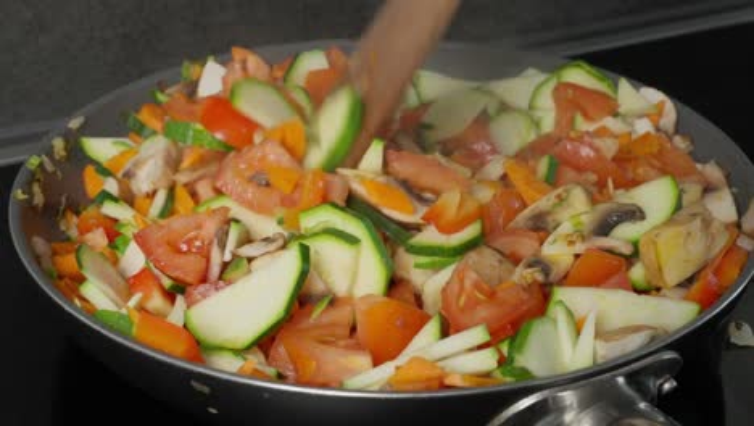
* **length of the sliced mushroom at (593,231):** 4 centimeters
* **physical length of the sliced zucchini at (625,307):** 5 centimeters
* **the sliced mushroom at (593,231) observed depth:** 72 centimeters
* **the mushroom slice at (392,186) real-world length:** 4 centimeters
